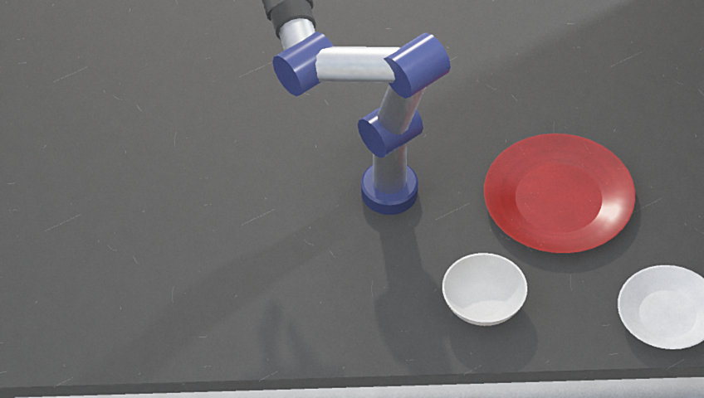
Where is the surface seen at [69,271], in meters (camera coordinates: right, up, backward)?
(-0.463, -0.119, -3.961)

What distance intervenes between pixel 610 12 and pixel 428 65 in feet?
2.327

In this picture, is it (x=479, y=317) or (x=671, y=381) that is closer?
(x=479, y=317)

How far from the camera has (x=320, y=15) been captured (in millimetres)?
4301

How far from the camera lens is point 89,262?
13.031 ft

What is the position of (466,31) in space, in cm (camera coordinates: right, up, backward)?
(20.2, 29.6, -427.6)

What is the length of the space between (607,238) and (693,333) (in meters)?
0.223

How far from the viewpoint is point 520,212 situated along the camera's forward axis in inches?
158.48

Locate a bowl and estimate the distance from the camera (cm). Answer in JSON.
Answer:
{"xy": [484, 288], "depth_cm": 393.1}

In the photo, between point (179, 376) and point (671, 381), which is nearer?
point (179, 376)

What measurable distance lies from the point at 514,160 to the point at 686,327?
1.405ft

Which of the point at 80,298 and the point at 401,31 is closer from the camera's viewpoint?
the point at 80,298

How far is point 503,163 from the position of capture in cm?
407.3

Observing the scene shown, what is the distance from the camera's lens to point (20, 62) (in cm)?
423.6

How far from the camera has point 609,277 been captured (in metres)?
3.949

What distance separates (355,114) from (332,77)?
0.424 meters

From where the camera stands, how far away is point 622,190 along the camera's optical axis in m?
4.040

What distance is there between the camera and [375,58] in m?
3.714
